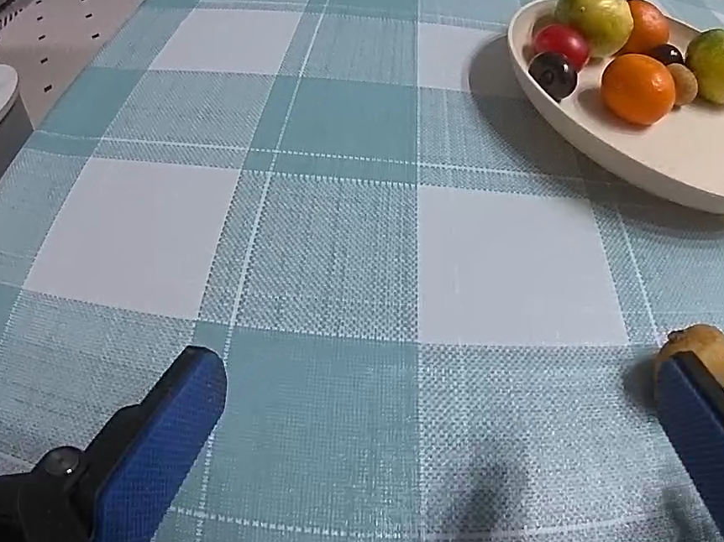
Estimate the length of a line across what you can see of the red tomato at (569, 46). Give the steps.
True size: about 3.2 cm
Edges: (537, 33), (590, 56)
Apparent size = sqrt((590 - 537)^2 + (56 - 33)^2) = 58 px
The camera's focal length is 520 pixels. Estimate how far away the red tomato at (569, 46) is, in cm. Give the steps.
Depth = focal length * true size / apparent size = 520 * 3.2 / 58 = 28.7 cm
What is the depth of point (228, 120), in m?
0.23
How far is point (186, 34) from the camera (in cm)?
27.4
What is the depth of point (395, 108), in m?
0.25
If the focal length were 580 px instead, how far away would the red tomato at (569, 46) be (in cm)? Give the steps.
Depth = focal length * true size / apparent size = 580 * 3.2 / 58 = 32.0 cm
